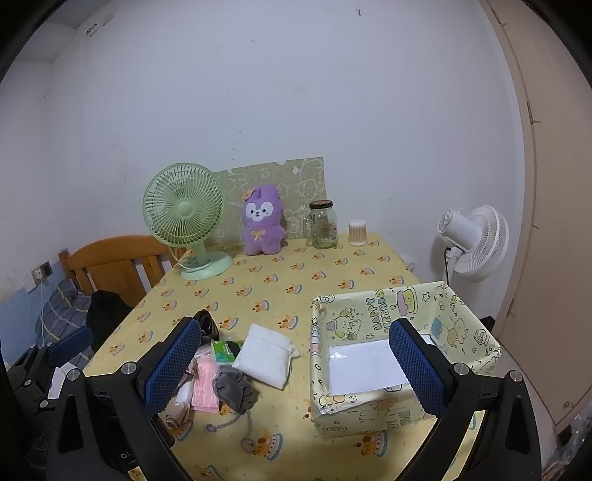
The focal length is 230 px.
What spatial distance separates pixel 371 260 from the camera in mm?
598

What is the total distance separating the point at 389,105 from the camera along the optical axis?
0.630 m

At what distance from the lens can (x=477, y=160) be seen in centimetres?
67.3

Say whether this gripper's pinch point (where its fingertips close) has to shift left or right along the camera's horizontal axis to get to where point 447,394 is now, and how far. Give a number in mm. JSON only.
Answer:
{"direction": "right", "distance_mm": 51}

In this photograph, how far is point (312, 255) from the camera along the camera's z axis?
67.6 centimetres

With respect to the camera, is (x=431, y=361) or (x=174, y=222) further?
(x=174, y=222)

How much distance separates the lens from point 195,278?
2.029 feet

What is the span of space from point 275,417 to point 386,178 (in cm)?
77.8

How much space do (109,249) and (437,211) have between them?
144.4 centimetres

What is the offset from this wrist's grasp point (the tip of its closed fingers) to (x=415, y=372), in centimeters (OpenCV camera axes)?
(5.0, 1.3, -5.3)

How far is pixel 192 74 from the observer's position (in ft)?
1.901

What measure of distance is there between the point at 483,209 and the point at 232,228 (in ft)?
3.108

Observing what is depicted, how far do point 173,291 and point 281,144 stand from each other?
569 millimetres

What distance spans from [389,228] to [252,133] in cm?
60.1

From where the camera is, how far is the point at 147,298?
21.09 inches

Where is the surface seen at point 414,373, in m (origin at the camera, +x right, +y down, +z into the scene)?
(0.051, 0.050, 0.077)

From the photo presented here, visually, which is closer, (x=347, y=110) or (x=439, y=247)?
(x=347, y=110)

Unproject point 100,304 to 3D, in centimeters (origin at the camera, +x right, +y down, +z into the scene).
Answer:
(-81.6, 20.9, 68.8)

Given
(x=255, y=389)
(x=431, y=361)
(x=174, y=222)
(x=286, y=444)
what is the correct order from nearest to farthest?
(x=431, y=361), (x=286, y=444), (x=255, y=389), (x=174, y=222)

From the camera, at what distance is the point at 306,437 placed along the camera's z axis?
199 millimetres

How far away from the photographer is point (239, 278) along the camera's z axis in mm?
598

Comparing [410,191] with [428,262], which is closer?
[410,191]

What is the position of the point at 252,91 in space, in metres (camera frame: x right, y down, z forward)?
(-0.142, -0.557, 0.624)

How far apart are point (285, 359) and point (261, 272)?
1.116 feet

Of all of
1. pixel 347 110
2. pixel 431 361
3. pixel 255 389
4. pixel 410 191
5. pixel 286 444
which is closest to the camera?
pixel 431 361

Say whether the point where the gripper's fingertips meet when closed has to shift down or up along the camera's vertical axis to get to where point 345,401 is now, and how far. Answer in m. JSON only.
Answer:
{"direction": "down", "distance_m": 0.079}

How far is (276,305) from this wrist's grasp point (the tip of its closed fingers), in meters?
0.344
